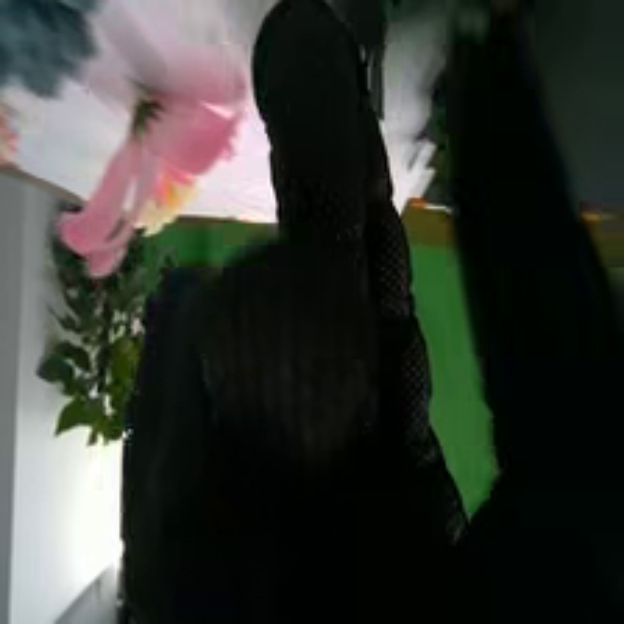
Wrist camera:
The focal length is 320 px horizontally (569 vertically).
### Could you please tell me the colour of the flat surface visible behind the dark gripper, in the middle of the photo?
Green

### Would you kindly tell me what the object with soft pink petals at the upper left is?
It is a flower, possibly an artificial one.

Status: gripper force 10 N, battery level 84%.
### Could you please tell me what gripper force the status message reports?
The reported gripper force is 10 N.

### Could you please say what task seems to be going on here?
It looks as though a gripper is being used to handle or arrange flowers.

### Between the surface at [90, 497] and the pink flower at [188, 137], how far is it? [m] A rough figure will do. Reply in plain English.
A straight line from the pink flower at [188, 137] to the surface at [90, 497] would be 3.4 m long.

### Distance of the surface at [68, 444] from the lens? [m] A rough figure will do. Reply in plain English.
In this image, the depth of the surface at [68, 444] is roughly 2.6 m.

### Is the surface at [37, 547] or is the pink flower at [188, 137] the farther one from the camera? Reply in plain English.
In terms of distance to the camera, between the surface at [37, 547] and the pink flower at [188, 137] the larger belongs to the surface at [37, 547].

### I'd like the distance from the camera to the surface at [6, 402]. [m] A rough figure will do. Reply in plain English.
The distance between the camera and the surface at [6, 402] comes out to 2.3 m.

